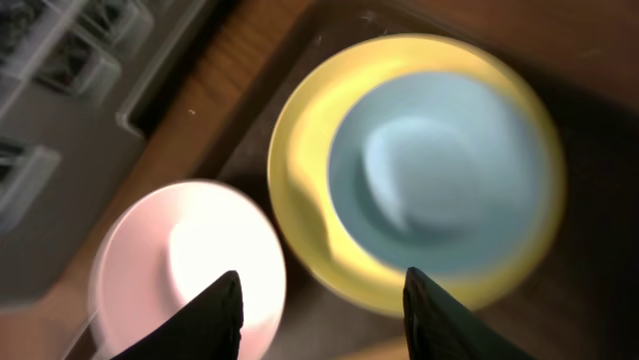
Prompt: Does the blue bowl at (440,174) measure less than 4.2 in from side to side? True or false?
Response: False.

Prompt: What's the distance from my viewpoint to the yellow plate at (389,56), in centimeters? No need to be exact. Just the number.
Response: 24

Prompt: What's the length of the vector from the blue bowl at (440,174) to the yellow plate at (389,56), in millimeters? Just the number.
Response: 96

